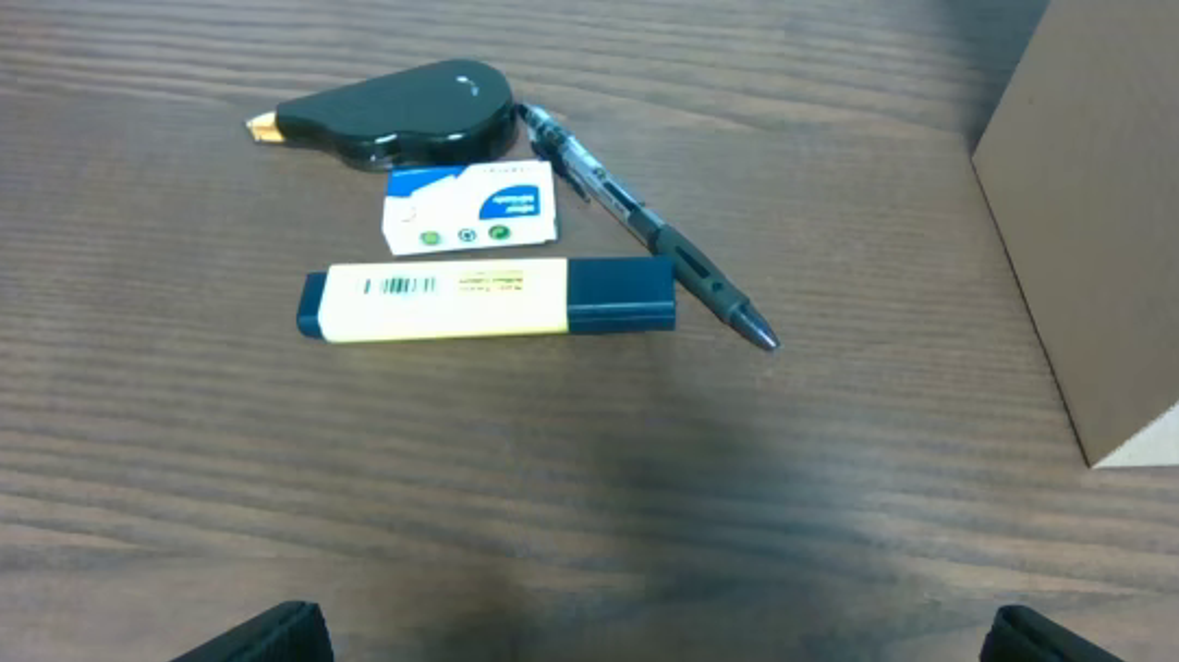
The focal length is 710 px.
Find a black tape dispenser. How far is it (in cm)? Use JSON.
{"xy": [423, 116], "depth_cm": 25.3}
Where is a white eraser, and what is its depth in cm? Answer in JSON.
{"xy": [458, 207], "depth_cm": 23.3}
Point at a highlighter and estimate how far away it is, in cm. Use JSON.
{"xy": [415, 301], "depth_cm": 21.4}
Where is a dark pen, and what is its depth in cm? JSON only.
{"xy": [554, 142], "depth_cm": 26.0}
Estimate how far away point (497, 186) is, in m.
0.24
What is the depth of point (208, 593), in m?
0.18
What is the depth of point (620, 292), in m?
0.22
